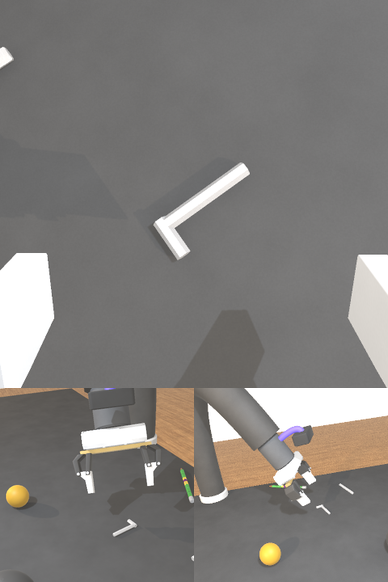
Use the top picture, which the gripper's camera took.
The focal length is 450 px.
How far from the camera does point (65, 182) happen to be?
0.199 metres

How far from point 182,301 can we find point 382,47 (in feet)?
0.454

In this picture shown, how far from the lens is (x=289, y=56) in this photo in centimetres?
19.9

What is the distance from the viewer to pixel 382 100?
19.1cm

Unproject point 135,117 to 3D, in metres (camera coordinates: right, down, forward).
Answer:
(-0.026, -0.034, 0.201)

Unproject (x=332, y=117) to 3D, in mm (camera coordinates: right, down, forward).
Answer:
(59, -33, 192)

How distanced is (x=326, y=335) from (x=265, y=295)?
0.028 meters

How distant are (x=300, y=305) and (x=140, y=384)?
71 mm

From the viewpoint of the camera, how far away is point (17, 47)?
0.213 metres

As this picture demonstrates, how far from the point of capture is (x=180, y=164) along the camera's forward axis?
0.639ft

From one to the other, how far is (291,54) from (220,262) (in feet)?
0.316

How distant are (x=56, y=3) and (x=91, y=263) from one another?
124mm

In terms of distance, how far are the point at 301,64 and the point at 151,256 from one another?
0.347 feet

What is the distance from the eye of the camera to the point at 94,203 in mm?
195

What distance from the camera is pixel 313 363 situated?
17.5cm

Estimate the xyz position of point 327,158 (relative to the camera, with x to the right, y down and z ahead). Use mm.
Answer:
(56, -15, 189)

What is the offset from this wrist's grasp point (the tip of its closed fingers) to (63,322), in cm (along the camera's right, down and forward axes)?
(-5.7, 2.7, 5.8)

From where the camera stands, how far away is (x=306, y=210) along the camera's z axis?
186mm

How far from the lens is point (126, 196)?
0.195 m

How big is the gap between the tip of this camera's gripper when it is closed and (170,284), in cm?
5.9
